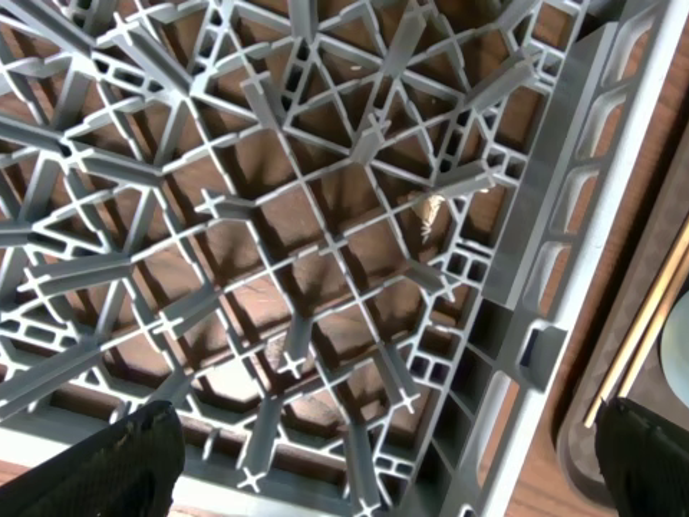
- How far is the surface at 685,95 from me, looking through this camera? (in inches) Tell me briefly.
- The camera sees the surface at 685,95 at a depth of 11.5 in.
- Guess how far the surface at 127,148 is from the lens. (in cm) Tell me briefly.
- In camera coordinates, the surface at 127,148 has a depth of 28.0 cm.
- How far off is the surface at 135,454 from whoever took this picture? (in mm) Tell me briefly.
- The distance from the camera to the surface at 135,454 is 82 mm.
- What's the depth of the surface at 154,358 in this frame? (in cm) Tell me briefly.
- The distance from the camera to the surface at 154,358 is 29.5 cm.
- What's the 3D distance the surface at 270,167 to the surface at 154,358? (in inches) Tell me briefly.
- The real-world distance between the surface at 270,167 and the surface at 154,358 is approximately 5.4 in.
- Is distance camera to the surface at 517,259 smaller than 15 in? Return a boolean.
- true
